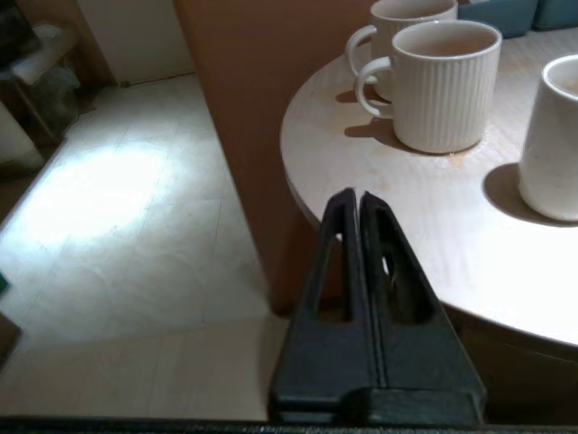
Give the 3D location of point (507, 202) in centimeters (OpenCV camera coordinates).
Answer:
(18.2, -1.2, 31.1)

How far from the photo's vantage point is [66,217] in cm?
171.3

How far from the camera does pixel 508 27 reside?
0.542 m

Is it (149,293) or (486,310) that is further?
(149,293)

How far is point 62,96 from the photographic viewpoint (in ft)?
7.503

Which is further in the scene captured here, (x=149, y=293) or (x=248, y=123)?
(x=149, y=293)

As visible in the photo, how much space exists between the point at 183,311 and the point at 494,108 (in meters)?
1.046

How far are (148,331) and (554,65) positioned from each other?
1193mm

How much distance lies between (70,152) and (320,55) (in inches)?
75.03

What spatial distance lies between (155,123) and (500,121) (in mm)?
2112

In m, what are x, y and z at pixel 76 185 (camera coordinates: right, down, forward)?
(-0.979, -0.146, 1.891)

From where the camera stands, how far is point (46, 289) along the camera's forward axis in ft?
4.650

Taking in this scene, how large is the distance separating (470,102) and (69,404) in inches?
47.43

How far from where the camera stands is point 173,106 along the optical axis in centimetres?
236.3

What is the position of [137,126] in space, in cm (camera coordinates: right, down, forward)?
(-83.7, -50.4, 224.8)

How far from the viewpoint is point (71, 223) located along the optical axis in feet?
5.495

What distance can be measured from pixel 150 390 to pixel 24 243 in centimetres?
97.4

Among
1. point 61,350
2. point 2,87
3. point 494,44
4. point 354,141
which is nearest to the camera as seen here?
point 494,44

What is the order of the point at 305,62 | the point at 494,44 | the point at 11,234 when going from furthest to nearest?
the point at 11,234, the point at 305,62, the point at 494,44

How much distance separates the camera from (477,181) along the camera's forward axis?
33.7cm

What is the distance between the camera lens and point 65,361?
1179mm

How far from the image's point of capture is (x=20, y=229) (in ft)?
5.625
